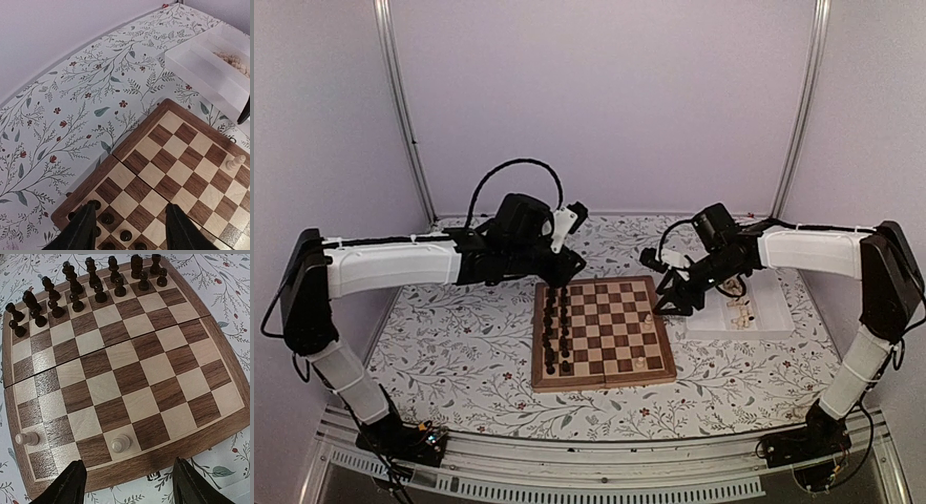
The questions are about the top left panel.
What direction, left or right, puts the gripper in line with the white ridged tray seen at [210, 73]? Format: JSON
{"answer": "right"}
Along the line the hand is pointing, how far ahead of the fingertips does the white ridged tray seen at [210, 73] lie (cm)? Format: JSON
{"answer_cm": 32.2}
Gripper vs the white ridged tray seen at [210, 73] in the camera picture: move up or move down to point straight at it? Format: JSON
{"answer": "up"}
